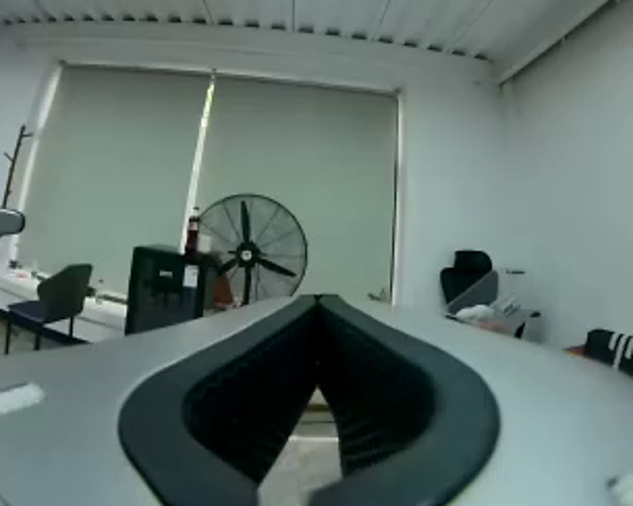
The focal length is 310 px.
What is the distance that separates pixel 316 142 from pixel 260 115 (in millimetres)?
558

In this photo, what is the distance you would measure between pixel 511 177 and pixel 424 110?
0.996 meters

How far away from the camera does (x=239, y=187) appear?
8.340 feet

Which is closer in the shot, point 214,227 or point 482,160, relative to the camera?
point 214,227

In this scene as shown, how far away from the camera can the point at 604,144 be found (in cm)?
152.2

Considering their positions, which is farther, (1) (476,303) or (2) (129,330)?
(1) (476,303)

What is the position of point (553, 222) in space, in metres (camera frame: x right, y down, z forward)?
(1.787, -0.120, 2.085)

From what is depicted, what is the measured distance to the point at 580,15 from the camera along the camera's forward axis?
50.76 inches

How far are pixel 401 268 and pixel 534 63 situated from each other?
6.888 ft

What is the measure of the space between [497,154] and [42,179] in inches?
168.82

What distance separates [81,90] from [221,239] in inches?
90.64

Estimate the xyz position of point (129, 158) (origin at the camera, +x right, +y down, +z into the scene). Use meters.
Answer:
(-1.688, -0.755, 2.483)

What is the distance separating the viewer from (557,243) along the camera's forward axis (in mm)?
2060

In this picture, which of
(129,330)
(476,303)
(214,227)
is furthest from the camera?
(476,303)

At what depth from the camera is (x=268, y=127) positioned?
8.302ft

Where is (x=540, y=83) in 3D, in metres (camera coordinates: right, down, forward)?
(1.892, -1.262, 1.995)

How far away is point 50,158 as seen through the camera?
7.981 ft

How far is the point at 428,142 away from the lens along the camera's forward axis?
7.980 feet

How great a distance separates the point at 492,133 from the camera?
2457 mm

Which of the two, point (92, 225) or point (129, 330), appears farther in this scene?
point (92, 225)

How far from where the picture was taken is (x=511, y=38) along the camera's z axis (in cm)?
194.3

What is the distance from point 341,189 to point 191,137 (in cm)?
139.0

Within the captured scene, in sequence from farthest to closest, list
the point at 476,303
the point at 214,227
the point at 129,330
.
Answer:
the point at 476,303
the point at 214,227
the point at 129,330
